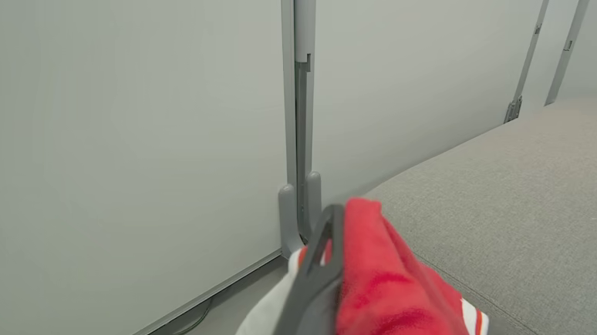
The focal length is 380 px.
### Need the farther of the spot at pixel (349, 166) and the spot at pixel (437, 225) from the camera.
the spot at pixel (349, 166)

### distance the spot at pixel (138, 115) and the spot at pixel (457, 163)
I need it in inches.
20.3 in

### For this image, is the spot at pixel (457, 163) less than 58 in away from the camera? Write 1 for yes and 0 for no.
1

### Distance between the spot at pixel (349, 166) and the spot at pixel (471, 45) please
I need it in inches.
21.6 in

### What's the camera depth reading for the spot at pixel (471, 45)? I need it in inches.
42.2 in

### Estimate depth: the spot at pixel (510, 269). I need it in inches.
16.2 in

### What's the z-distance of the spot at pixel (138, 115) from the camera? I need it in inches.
22.2 in

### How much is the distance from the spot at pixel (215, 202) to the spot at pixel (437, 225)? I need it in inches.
15.7 in

